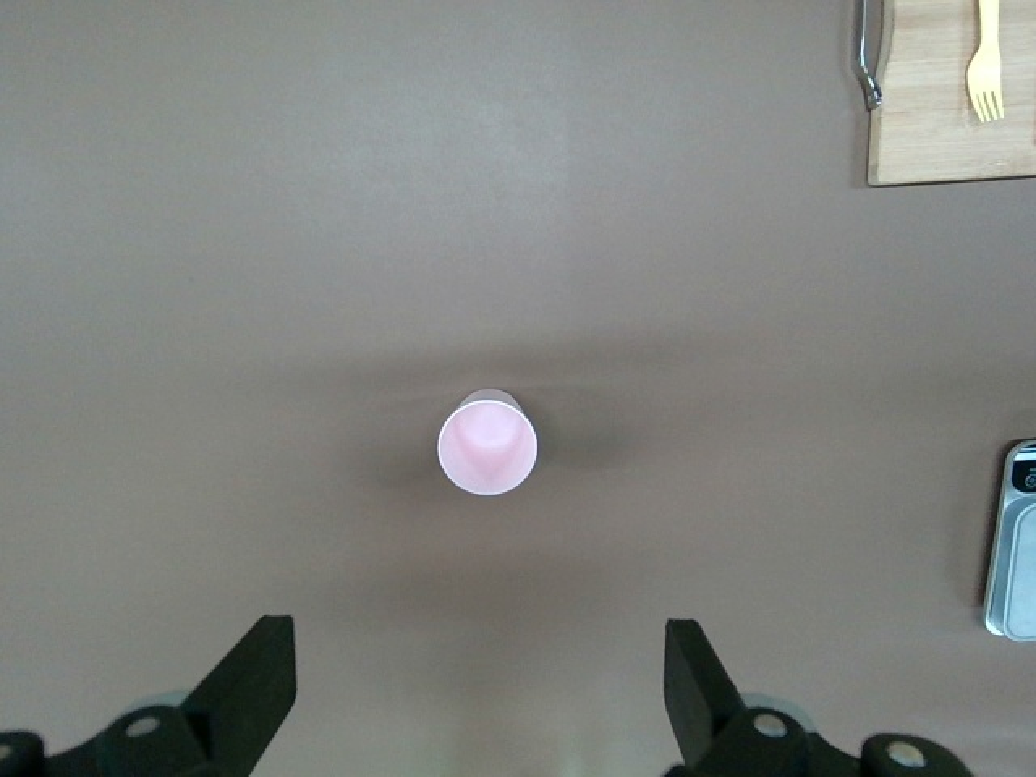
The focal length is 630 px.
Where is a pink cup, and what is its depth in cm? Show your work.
Pixel: (488, 437)
Opposite edges: (452, 481), (522, 411)
Apparent size = sqrt((522 - 452)^2 + (481 - 411)^2) = 99 px
Actual size: about 7.6 cm
Distance from the camera = focal length * actual size / apparent size = 630 * 7.6 / 99 = 48.4 cm
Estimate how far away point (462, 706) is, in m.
0.629
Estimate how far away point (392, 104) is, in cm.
48.8
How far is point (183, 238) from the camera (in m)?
0.506
